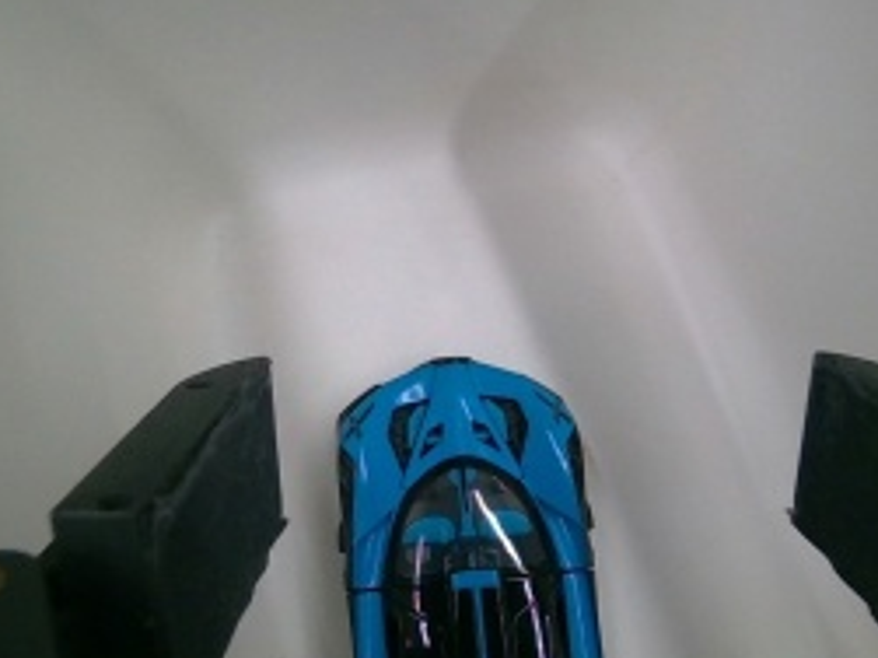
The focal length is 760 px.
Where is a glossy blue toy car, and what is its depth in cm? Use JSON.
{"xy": [463, 533], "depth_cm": 19.4}
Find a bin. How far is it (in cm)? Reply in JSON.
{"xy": [631, 162], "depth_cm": 26.9}
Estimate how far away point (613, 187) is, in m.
0.27
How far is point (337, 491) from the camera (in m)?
0.23
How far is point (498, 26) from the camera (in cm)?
23.8
